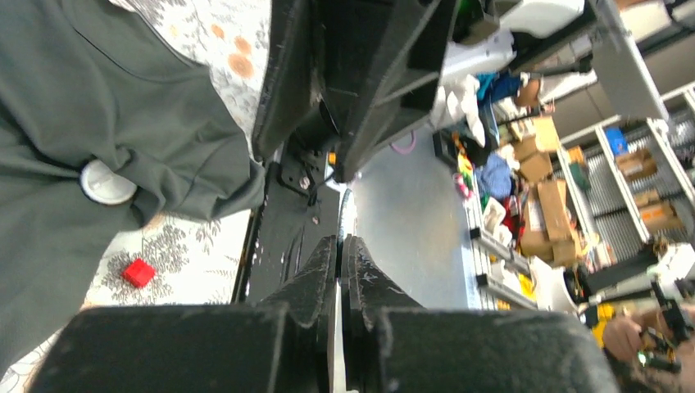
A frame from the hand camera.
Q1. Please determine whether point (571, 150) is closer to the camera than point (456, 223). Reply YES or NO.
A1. NO

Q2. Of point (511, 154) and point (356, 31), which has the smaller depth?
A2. Between point (511, 154) and point (356, 31), the one closer to the camera is point (356, 31).

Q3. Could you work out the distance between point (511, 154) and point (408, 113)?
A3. Measured in 3D, the distance from point (511, 154) to point (408, 113) is 3228 millimetres.

